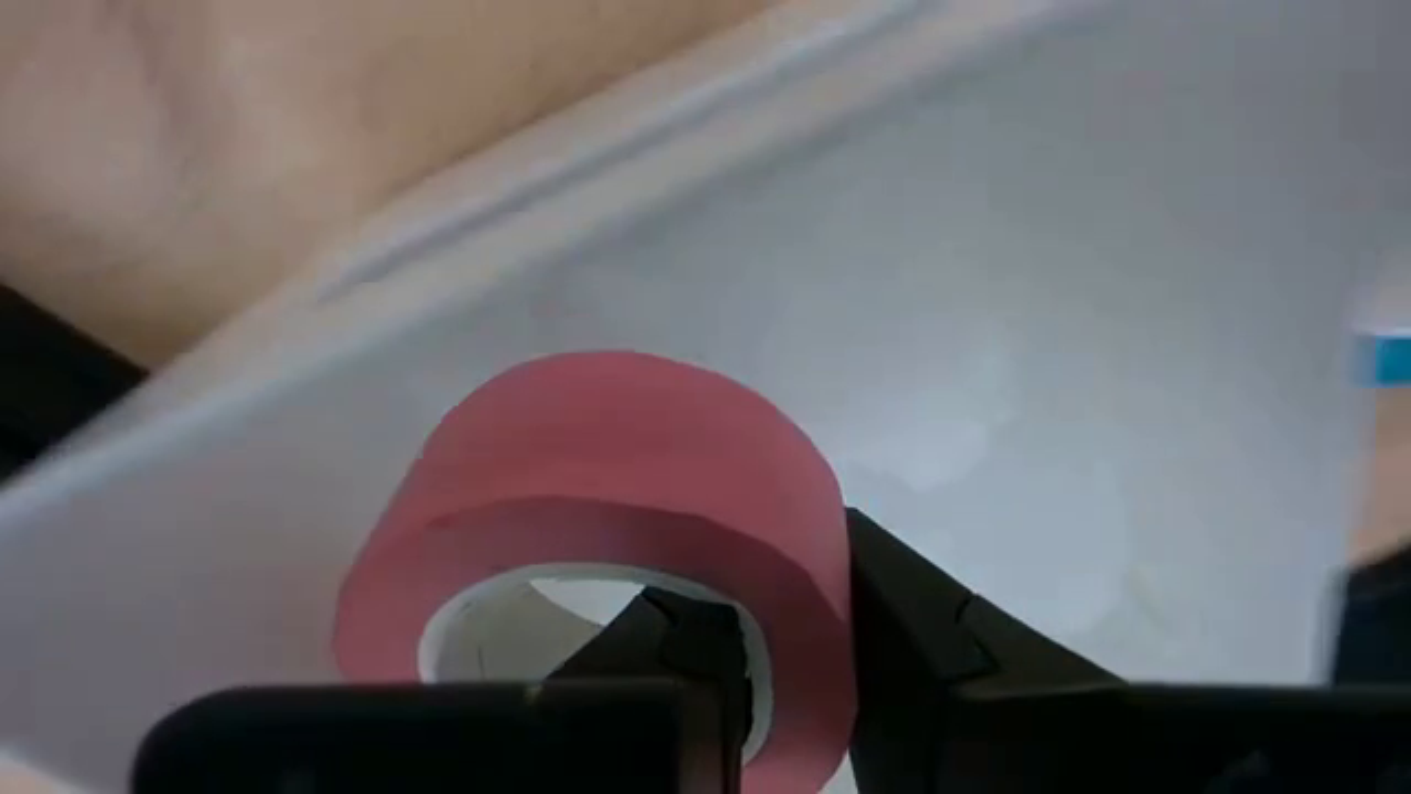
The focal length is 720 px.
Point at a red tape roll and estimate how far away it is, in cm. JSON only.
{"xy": [614, 462], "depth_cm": 6.8}
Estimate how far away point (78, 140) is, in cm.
11.1
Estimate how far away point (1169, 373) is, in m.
0.157
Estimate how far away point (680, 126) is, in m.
0.117
